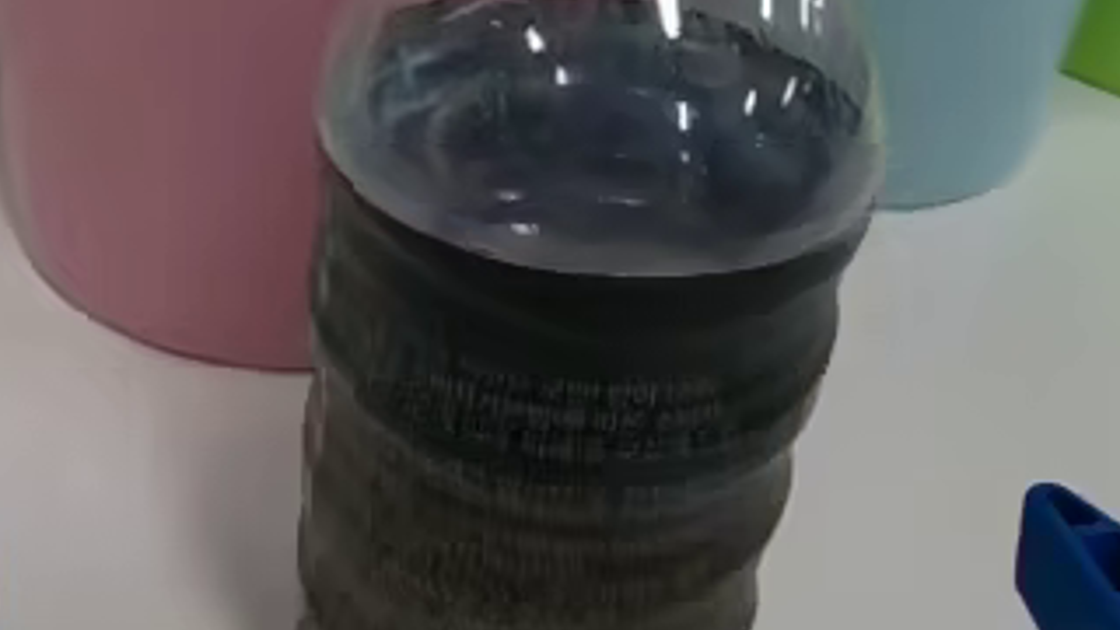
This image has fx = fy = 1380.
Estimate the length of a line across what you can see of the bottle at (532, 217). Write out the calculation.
Real size ≈ 6.1 cm
Endpoints: (326, 208), (861, 233)
Size in the image = √((861 − 326)² + (233 − 208)²) = 536 px
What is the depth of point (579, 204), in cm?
14.0
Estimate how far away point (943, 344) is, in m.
0.331
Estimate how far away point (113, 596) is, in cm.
24.5
